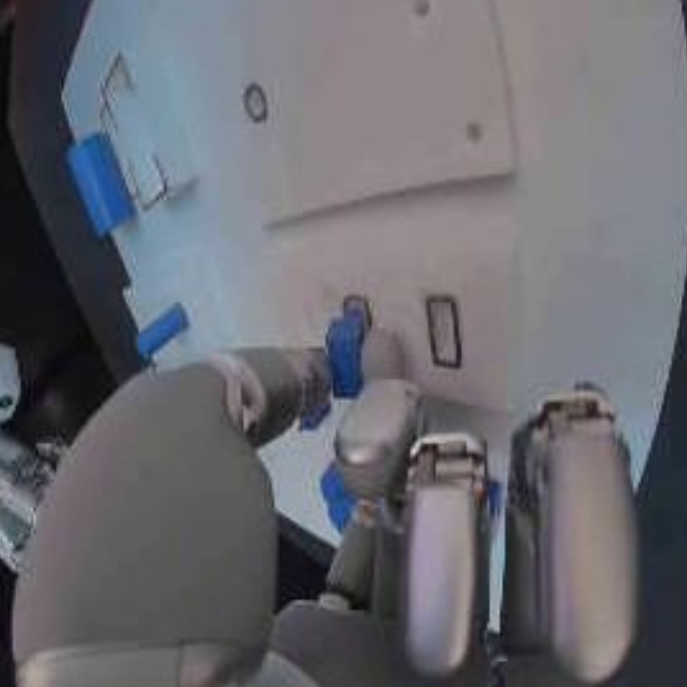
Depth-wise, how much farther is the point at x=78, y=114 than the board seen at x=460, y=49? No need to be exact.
approx. 123mm

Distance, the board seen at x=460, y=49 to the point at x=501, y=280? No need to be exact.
approx. 58mm

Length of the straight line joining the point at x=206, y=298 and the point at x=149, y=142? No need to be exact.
approx. 85mm

